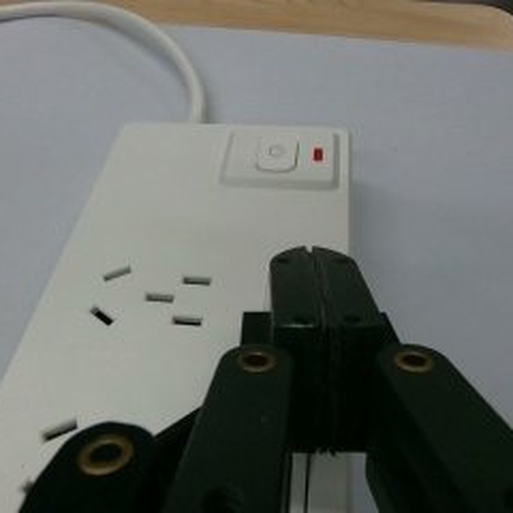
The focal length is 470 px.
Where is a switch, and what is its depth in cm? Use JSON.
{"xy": [276, 154], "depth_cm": 15.5}
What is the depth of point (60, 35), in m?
0.27
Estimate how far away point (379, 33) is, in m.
0.29
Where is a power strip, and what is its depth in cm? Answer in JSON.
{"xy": [216, 195], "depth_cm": 14.7}
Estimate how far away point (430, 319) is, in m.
0.14
